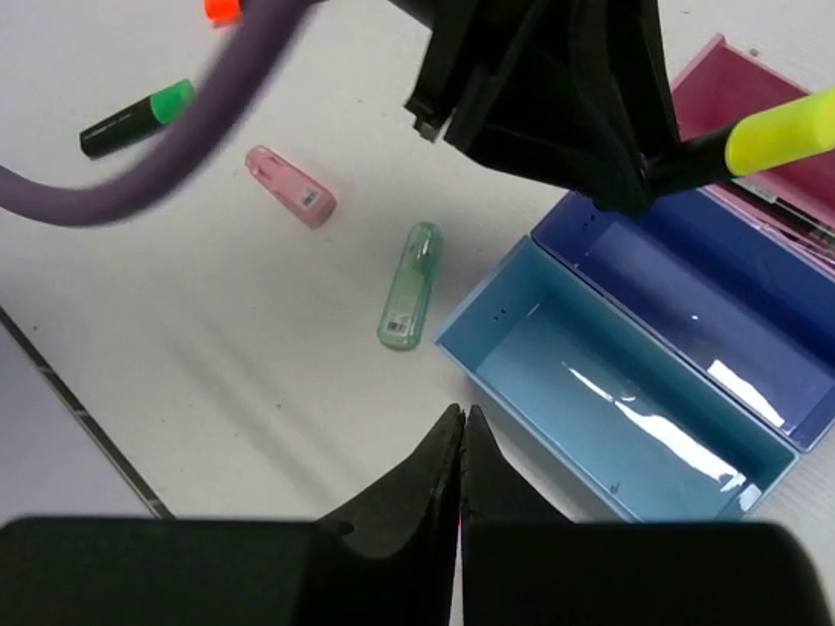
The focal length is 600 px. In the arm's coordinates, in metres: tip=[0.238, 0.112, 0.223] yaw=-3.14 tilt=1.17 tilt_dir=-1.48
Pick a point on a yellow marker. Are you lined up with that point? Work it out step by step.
Yellow marker: pixel (802, 129)
Going straight down, the gripper lands at: (553, 479)
Gap right in the picture ≈ 0.098 m
Gap up in the picture ≈ 0.093 m
Picture right, in the arm's axes = (cos(yaw), sin(yaw)) = (cos(-3.14), sin(-3.14)) = (-1.000, -0.002)
Picture up, in the arm's axes = (-sin(yaw), cos(yaw)) = (0.002, -1.000)
Move = gap right · picture right + gap up · picture up = 0.098 · (-1.000, -0.002) + 0.093 · (0.002, -1.000) = (-0.098, -0.093) m
Goal = tip + move = (0.238, 0.112) + (-0.098, -0.093) = (0.140, 0.019) m
Length of the move = √((-0.098)² + (-0.093)²) = 0.135 m
Lined up (within 0.02 m)? 0.135 ≥ 0.02, so no
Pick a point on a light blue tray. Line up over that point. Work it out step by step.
Light blue tray: pixel (663, 446)
Going straight down, the gripper lands at: (553, 479)
Gap right in the picture ≈ 0.062 m
Gap up in the picture ≈ 0.018 m
Picture right, in the arm's axes = (cos(yaw), sin(yaw)) = (cos(-3.14), sin(-3.14)) = (-1.000, -0.002)
Picture up, in the arm's axes = (-sin(yaw), cos(yaw)) = (0.002, -1.000)
Move = gap right · picture right + gap up · picture up = 0.062 · (-1.000, -0.002) + 0.018 · (0.002, -1.000) = (-0.062, -0.018) m
Goal = tip + move = (0.238, 0.112) + (-0.062, -0.018) = (0.176, 0.094) m
Length of the move = √((-0.062)² + (-0.018)²) = 0.065 m
Already lined up (within 0.02 m)? 0.065 ≥ 0.02, so no
